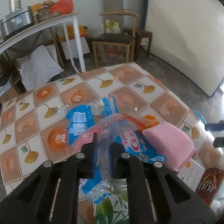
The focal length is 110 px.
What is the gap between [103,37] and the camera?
920 millimetres

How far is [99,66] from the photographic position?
1271 millimetres

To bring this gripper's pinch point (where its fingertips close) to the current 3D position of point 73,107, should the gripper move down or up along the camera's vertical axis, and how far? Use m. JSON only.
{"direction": "up", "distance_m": 0.045}

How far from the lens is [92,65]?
1277mm

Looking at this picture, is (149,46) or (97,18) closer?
(149,46)

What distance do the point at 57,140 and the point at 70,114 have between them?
0.247 feet

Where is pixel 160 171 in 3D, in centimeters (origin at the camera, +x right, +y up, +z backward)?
(3.5, -4.2, -6.0)

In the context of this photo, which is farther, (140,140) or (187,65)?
(187,65)

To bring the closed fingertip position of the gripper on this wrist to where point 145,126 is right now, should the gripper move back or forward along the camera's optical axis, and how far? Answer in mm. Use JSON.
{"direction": "forward", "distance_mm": 80}

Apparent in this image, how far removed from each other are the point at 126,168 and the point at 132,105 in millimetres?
224

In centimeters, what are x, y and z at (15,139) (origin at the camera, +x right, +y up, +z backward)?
(-28.5, -8.5, -20.8)

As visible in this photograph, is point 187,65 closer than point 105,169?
No

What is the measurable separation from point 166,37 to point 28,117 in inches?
70.39

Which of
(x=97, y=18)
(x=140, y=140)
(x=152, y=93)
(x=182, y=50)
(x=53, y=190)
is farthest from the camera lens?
(x=97, y=18)

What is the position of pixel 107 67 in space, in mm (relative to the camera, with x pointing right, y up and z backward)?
(-16, 175, -394)

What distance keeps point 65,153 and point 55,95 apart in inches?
7.82

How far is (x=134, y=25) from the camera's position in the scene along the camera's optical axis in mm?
869

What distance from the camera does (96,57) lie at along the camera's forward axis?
1.054 m

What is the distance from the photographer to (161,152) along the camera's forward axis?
0.161 metres

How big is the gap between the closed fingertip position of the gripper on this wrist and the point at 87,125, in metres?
0.122

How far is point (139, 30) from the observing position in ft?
3.509

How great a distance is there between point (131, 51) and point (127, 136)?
4.184 ft

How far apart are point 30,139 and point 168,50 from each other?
178.6 cm

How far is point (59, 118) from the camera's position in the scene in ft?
0.849

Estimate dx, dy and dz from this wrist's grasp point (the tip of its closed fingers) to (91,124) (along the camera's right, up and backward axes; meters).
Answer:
(-0.037, 0.002, -0.115)

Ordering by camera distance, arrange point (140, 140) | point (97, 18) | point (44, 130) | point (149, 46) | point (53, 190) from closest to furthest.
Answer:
point (53, 190) < point (140, 140) < point (44, 130) < point (149, 46) < point (97, 18)

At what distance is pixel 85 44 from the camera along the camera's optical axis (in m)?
1.321
